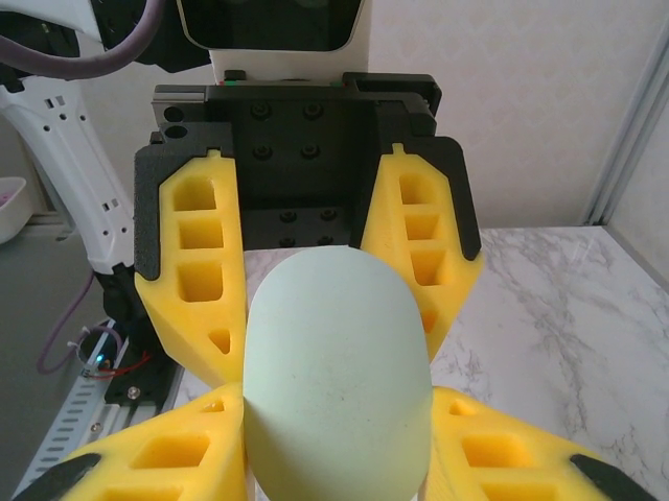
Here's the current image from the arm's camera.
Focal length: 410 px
### Please determine whether the spot at pixel (439, 469) is closer to the camera than the spot at pixel (62, 189). (Y/N)
Y.

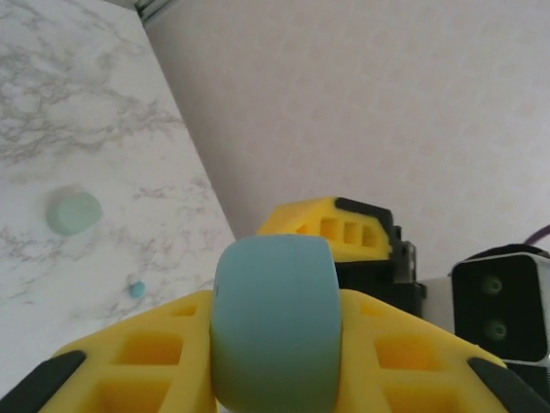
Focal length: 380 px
### Please determine whether the spot at pixel (358, 357) is closer to the camera than the spot at pixel (235, 0). (Y/N)
Y.

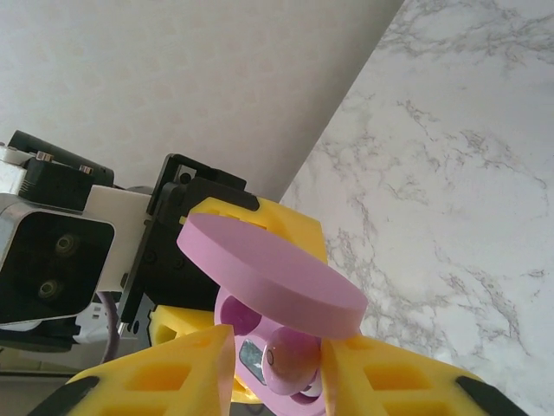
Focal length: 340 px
### Please determine whether the spot at pixel (259, 148) is closer to the camera than the spot at pixel (348, 309). (Y/N)
N.

